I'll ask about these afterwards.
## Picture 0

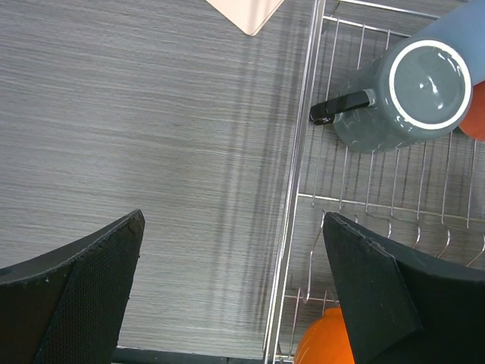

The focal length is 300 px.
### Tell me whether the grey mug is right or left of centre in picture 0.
Right

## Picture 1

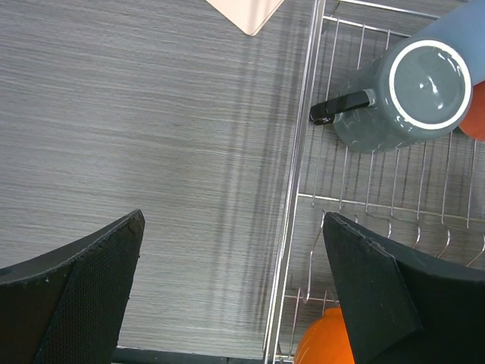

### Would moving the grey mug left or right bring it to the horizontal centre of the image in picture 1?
Left

